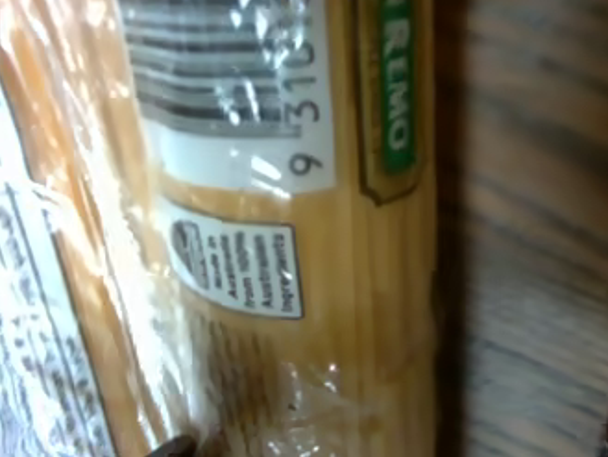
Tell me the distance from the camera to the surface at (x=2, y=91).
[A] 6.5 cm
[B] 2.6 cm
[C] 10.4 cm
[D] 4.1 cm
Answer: C
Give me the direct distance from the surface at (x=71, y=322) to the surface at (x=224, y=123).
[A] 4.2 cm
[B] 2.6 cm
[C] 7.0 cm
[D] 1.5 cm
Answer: C
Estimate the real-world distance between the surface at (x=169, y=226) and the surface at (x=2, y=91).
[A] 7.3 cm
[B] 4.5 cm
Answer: B
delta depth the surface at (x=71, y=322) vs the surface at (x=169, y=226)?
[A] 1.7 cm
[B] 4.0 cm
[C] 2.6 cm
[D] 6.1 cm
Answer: B
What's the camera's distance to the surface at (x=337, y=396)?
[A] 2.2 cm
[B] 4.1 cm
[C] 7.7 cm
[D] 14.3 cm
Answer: C
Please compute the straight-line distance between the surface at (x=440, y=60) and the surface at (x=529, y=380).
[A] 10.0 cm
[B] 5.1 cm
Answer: B
